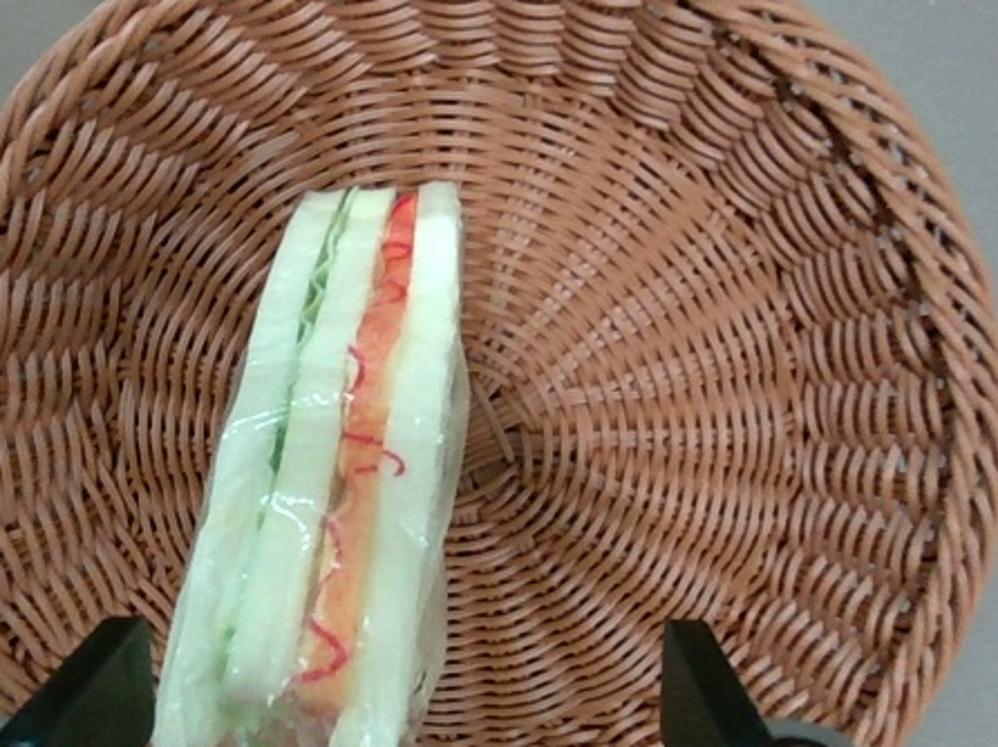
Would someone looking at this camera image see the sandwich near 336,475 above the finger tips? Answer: Yes.
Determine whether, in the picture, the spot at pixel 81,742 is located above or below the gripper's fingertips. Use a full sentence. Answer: The spot at pixel 81,742 appears below the gripper's fingertips in the picture.
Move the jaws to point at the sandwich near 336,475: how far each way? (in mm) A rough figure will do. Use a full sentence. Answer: To face the sandwich near 336,475 head-on, the hand should translate 19 mm left and 21 mm up.
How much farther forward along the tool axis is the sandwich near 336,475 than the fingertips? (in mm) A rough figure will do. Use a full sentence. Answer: The gripper's remaining advance to be level with the sandwich near 336,475 is 31 mm.
